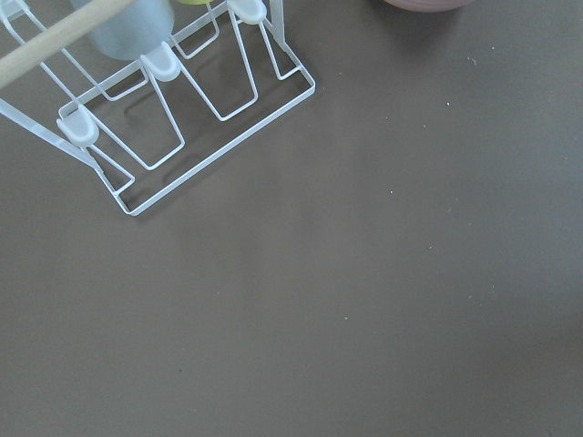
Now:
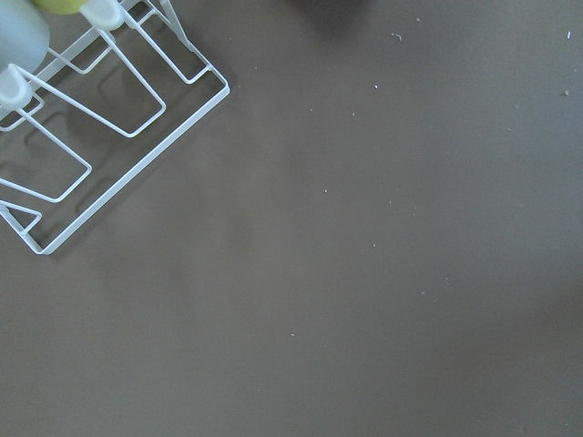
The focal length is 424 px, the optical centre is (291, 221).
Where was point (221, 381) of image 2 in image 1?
[276, 351]
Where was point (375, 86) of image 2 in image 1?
[447, 104]
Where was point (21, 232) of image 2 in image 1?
[114, 192]
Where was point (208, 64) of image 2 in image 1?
[299, 64]
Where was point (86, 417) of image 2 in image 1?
[150, 367]
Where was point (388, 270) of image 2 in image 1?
[440, 272]
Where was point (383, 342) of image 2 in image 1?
[427, 336]
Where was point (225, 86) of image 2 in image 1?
[312, 86]
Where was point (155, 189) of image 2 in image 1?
[237, 170]
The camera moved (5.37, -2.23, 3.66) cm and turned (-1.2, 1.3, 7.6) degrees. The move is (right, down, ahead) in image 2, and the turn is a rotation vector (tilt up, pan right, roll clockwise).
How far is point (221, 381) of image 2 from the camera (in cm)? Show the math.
In image 1: (276, 351)
Lens distortion: small
With the camera's turn undone = (276, 351) rotated by (1.2, -1.3, -7.6) degrees = (283, 343)
Parallax in x = 283 - 221 = 62 px
Pixels from centre = 283 - 291 = -8 px
Depth = (focal length * move right - pixels from centre * move ahead) / parallax = (424 * 5.37 - (-8) * 3.66) / 62 = (2276.88 - (-29.28)) / 62 = 2306.16 / 62 = 37.2 cm
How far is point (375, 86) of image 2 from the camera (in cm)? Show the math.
In image 1: (447, 104)
Lens distortion: small
With the camera's turn undone = (447, 104) rotated by (1.2, -1.3, -7.6) degrees = (420, 76)
Parallax in x = 420 - 375 = 45 px
Pixels from centre = 420 - 291 = 129 px
Depth = (focal length * move right - pixels from centre * move ahead) / parallax = (424 * 5.37 - 129 * 3.66) / 45 = (2276.88 - 472.14) / 45 = 1804.74 / 45 = 40.1 cm
